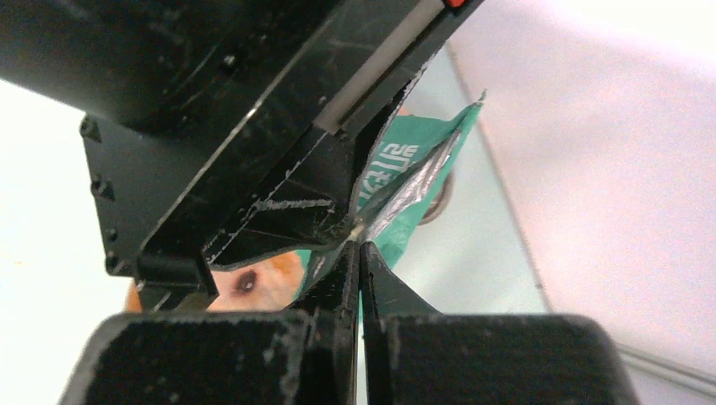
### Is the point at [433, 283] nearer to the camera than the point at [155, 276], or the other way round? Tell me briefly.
Going with the point at [155, 276].

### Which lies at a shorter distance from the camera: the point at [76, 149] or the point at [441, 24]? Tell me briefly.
The point at [441, 24] is nearer.

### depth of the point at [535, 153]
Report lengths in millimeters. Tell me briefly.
611 millimetres or so.

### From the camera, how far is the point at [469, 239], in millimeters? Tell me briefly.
Looks like 643 millimetres.

